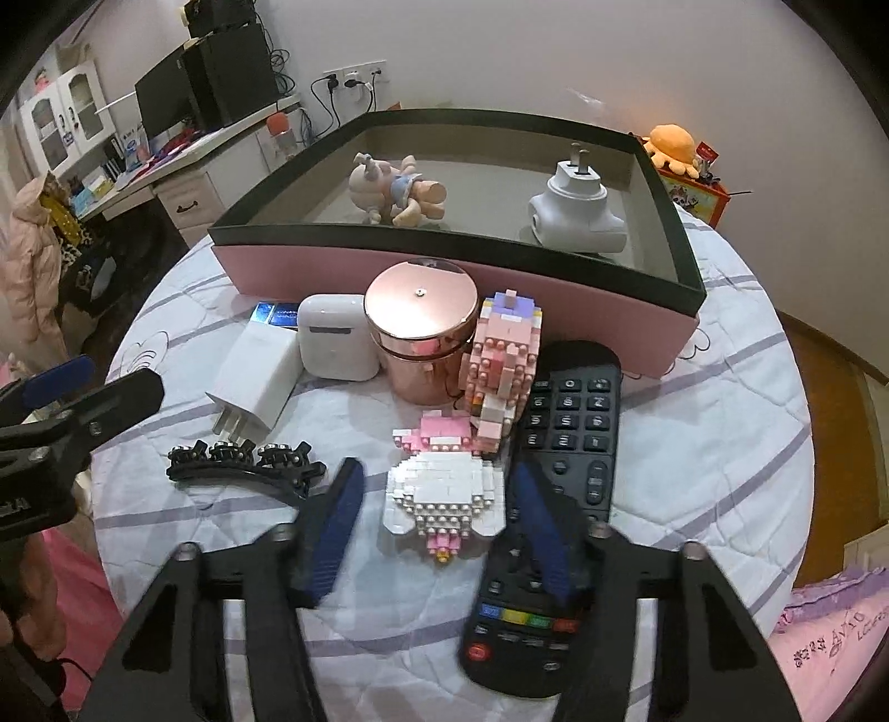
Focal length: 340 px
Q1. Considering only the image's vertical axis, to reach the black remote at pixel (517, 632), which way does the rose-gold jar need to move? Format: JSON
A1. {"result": "down"}

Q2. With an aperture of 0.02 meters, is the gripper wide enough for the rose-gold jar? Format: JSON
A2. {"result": false}

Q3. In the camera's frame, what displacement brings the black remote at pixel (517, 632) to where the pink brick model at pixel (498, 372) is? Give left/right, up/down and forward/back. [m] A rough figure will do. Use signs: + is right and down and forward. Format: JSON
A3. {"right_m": -0.01, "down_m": -0.09, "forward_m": 0.02}

